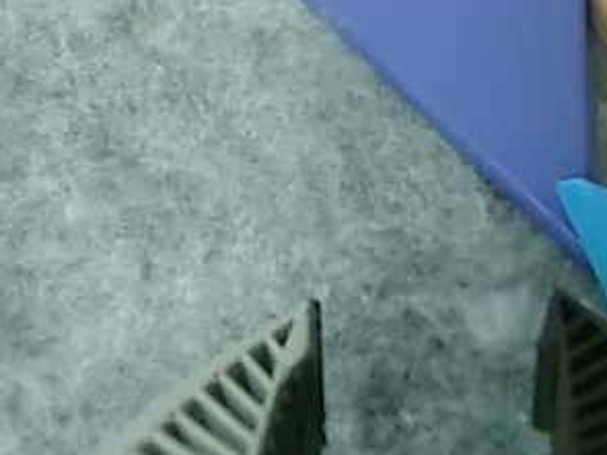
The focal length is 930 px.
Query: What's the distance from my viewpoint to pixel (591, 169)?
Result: About 5.6 inches from the camera.
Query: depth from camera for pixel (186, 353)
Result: It's about 5.9 inches away.
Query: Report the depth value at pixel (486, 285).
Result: Looks like 5.7 inches.
